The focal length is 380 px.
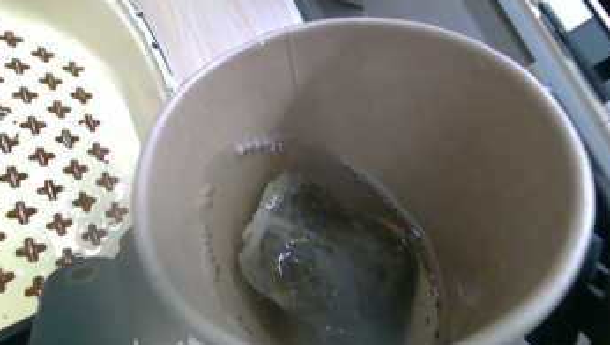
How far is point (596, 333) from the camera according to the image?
67mm

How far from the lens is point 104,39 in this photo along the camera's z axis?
6.02 inches

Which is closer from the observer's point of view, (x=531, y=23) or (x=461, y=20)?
(x=531, y=23)

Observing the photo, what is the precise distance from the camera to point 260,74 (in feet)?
0.351

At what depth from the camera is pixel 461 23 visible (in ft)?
4.671

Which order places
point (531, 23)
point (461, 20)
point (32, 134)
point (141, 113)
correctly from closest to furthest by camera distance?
1. point (32, 134)
2. point (141, 113)
3. point (531, 23)
4. point (461, 20)

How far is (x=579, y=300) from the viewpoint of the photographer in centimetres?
7.0

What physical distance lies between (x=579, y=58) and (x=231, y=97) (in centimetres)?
170.6

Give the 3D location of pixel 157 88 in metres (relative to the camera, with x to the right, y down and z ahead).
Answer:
(-0.057, -0.033, 0.148)

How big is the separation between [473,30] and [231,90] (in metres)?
1.528

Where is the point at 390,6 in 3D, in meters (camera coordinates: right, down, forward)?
(0.359, -0.701, 1.600)

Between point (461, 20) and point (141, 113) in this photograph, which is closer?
point (141, 113)

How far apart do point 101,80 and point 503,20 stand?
58.86 inches

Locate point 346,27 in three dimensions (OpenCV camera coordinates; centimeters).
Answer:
(1.2, -4.1, 10.7)

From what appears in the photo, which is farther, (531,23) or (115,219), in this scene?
(531,23)

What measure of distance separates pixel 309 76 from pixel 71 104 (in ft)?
0.317

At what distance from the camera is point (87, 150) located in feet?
0.466

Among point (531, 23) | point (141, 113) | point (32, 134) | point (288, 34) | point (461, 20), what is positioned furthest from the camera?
point (461, 20)

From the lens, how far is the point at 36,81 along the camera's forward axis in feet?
0.463

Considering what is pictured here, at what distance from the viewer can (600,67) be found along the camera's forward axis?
1.482 metres

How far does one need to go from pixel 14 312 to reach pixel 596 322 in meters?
0.141

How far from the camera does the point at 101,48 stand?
15.5cm

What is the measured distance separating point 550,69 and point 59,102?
1.479 metres
